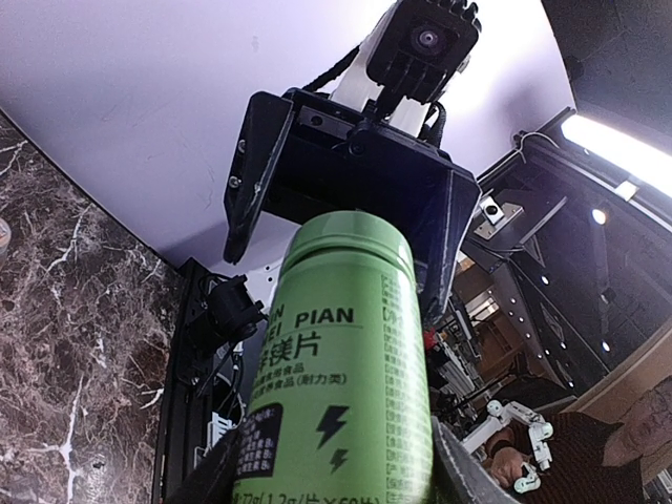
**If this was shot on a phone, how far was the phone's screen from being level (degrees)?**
80

